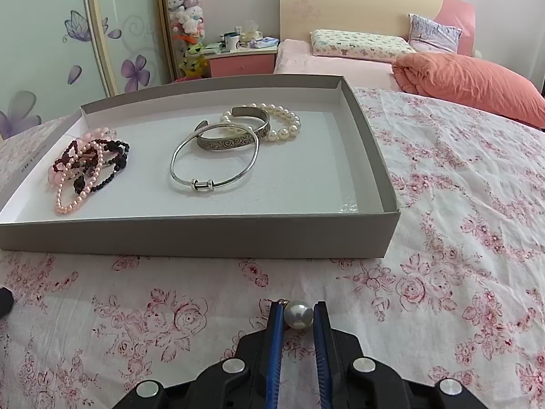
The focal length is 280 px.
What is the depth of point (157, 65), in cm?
155.5
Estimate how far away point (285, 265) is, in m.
0.146
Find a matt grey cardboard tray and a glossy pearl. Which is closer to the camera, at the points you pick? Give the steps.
Matt grey cardboard tray: pixel (317, 194), depth ≈ 18.0 cm
Glossy pearl: pixel (297, 312), depth ≈ 11.7 cm
Comparison: 11.7 < 18.0
Answer: glossy pearl
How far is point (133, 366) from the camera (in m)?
0.107
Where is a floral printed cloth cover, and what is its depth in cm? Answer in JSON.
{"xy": [513, 283], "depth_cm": 13.7}
